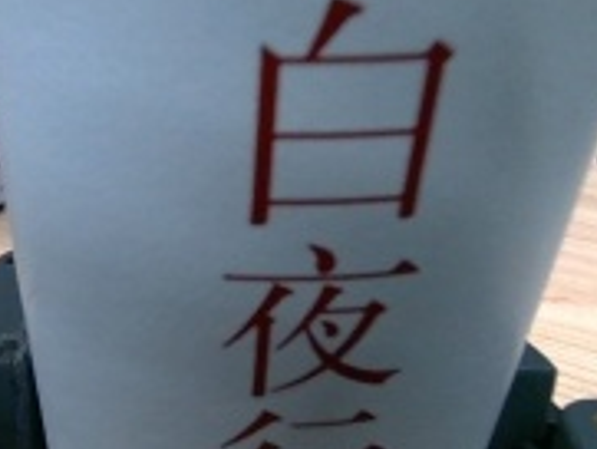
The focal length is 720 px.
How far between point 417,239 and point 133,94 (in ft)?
0.07

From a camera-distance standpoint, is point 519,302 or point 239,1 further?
point 519,302

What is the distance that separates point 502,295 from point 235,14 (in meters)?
0.03

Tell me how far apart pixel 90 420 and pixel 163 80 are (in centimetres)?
3.3

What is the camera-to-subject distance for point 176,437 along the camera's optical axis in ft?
0.20

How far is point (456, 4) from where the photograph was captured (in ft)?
0.15

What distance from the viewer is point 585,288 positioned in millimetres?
337

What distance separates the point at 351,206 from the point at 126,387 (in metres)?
0.02

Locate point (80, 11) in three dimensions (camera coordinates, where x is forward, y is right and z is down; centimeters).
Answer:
(4.4, -1.3, -1.3)

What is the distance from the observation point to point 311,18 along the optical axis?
0.04 metres

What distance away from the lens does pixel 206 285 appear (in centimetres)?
5.2

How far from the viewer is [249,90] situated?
4.5 centimetres

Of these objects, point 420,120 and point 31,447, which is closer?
point 420,120

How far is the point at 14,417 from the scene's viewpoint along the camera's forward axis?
7.3 cm

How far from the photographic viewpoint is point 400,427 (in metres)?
0.06

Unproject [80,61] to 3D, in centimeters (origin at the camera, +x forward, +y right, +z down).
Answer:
(4.5, -1.4, -1.1)

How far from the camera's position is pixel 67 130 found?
4.8 cm

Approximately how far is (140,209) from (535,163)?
0.03 metres

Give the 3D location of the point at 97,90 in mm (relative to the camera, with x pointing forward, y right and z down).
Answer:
(46, -13, -9)
